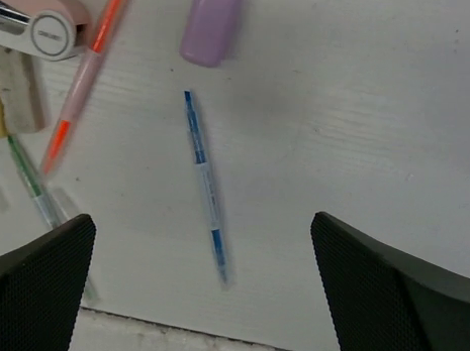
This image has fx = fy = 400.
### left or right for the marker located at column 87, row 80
left

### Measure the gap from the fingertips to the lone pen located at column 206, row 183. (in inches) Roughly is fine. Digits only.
4

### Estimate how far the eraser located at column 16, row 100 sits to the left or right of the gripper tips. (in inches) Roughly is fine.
5 left

